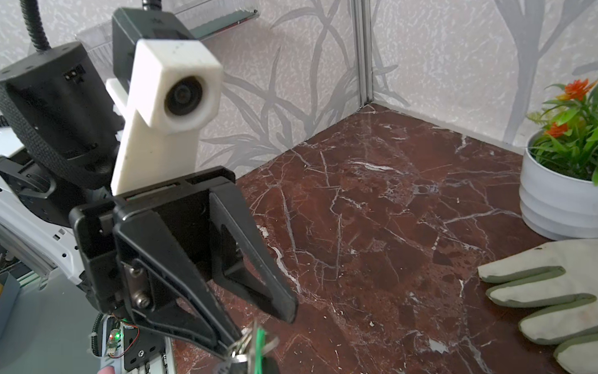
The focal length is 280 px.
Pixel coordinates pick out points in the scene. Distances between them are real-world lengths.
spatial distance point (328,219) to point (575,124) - 0.34 m
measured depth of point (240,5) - 0.55 m
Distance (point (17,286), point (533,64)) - 1.18 m
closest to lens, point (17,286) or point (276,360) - Point (276,360)
